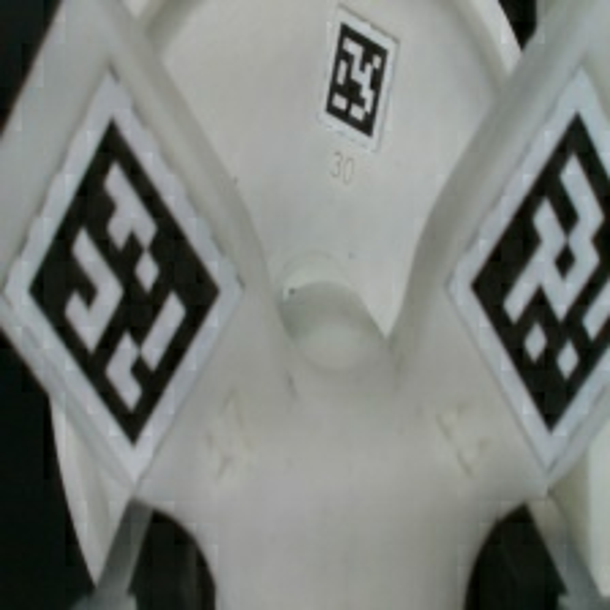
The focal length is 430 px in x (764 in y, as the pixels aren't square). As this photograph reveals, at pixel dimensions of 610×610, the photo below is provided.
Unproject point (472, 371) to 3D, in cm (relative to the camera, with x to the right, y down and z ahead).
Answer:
(2.5, 0.6, 6.7)

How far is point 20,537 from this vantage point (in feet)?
0.60

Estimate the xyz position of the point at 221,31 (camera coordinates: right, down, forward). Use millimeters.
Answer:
(-34, -58, 166)

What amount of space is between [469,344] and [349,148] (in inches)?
4.51

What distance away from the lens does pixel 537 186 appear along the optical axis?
0.06m

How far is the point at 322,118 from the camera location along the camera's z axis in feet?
0.56

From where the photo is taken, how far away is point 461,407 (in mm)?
68

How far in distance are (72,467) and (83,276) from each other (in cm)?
13.2

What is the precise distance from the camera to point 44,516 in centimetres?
18.3

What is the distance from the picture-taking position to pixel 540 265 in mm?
63

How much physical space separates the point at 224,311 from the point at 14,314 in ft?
0.10

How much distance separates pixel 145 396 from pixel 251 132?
0.374ft

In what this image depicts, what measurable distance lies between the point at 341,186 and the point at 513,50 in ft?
0.23

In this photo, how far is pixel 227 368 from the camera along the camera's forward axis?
0.07m

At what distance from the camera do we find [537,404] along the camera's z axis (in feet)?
0.22

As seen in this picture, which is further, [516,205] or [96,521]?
[96,521]

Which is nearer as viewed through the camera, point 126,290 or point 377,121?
point 126,290

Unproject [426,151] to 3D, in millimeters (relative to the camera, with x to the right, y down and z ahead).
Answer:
(47, -34, 175)

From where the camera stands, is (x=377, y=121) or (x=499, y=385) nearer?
(x=499, y=385)

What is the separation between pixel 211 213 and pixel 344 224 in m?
0.12

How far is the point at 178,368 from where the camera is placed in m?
0.07
